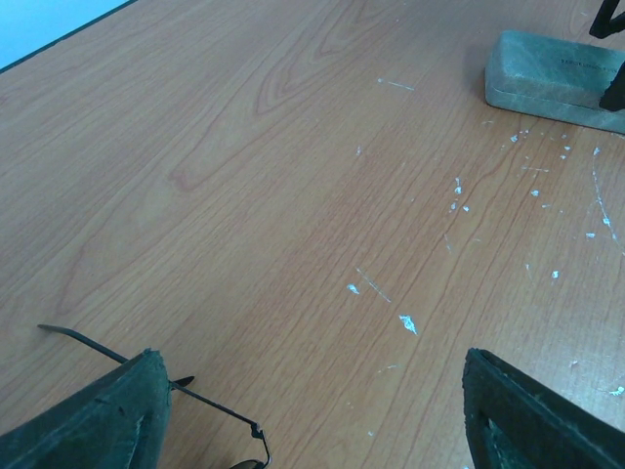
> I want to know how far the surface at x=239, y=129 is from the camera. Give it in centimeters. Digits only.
29.9
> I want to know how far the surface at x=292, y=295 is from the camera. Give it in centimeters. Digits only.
23.2
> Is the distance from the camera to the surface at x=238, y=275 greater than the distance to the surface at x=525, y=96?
no
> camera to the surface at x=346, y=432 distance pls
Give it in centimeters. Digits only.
19.5
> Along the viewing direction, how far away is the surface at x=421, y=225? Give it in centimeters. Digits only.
26.4
